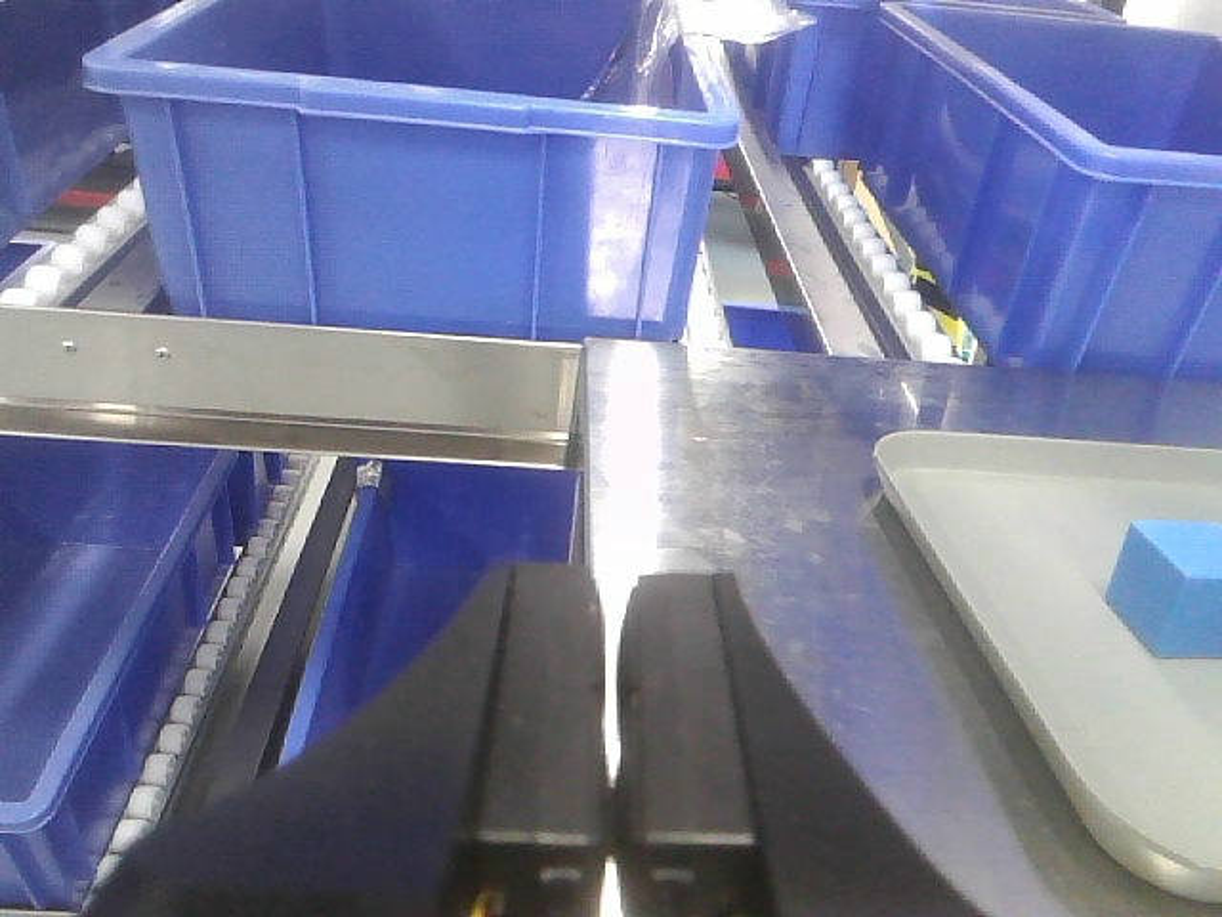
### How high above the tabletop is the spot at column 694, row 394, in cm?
0.0 cm.

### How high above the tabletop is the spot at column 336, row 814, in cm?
15.5 cm.

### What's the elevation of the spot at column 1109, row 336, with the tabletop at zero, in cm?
1.8 cm.

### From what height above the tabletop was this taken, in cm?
21.2 cm.

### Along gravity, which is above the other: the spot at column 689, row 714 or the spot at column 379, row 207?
The spot at column 689, row 714.

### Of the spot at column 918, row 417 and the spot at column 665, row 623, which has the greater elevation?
The spot at column 665, row 623.

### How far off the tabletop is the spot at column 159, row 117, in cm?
11.8 cm.

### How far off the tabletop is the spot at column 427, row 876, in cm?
15.8 cm.

